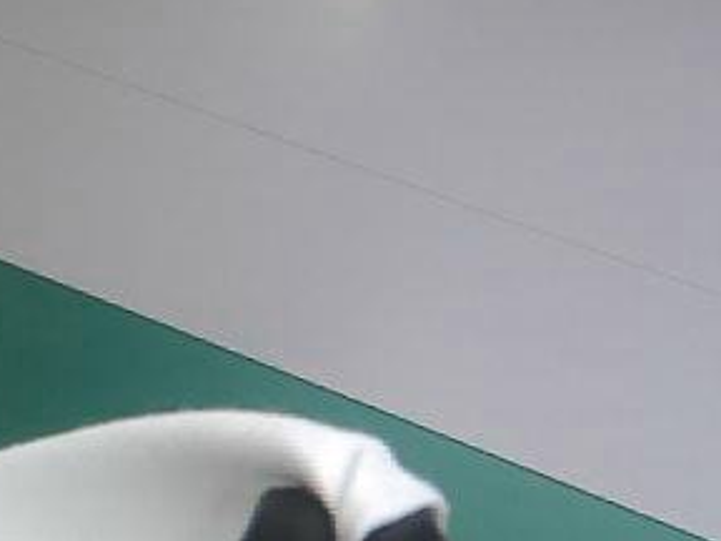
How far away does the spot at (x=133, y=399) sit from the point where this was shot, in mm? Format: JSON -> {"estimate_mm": 758}
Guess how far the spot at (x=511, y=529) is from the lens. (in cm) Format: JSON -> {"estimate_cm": 74.8}
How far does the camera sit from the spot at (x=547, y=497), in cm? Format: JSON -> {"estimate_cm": 77.7}
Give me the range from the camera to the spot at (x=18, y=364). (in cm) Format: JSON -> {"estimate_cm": 75.6}
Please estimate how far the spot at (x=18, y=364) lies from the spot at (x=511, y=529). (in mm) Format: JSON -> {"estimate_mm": 316}
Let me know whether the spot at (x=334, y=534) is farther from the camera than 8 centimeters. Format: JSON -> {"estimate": true}
